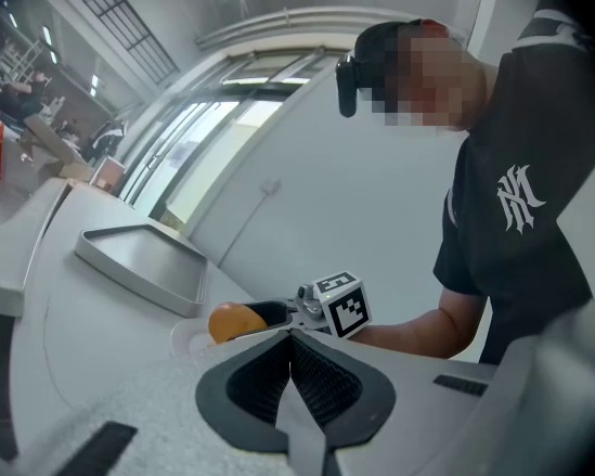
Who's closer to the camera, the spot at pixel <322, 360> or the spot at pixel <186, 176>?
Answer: the spot at pixel <322, 360>
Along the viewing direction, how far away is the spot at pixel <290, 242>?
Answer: roughly 0.774 m
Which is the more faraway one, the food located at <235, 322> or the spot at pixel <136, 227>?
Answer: the spot at pixel <136, 227>
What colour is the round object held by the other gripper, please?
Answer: Orange.
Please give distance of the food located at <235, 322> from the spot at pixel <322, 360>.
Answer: roughly 0.154 m
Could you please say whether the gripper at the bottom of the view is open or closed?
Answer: The gripper appears closed, with its jaw tips together.
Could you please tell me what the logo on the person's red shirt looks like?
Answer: The shirt is black, with white interlocking letters.
